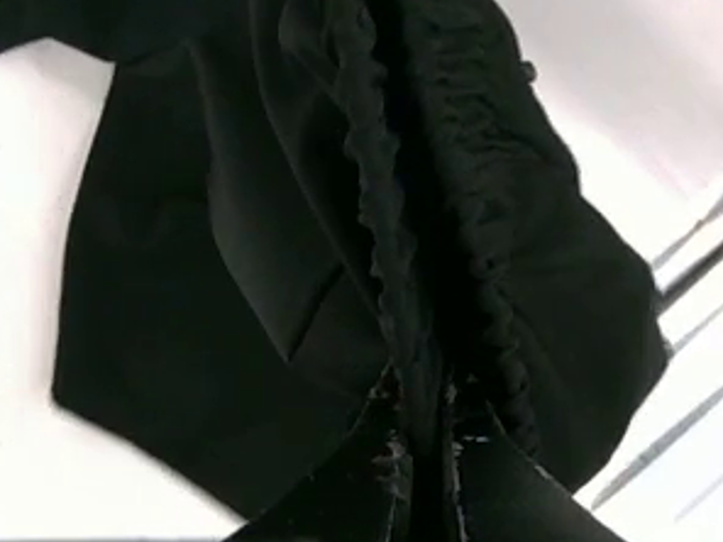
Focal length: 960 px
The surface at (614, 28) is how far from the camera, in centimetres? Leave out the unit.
45
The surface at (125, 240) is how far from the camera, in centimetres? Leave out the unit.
45
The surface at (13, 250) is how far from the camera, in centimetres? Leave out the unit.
46
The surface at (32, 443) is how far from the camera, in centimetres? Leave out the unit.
46
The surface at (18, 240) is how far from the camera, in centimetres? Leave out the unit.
46
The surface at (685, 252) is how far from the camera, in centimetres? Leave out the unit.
45
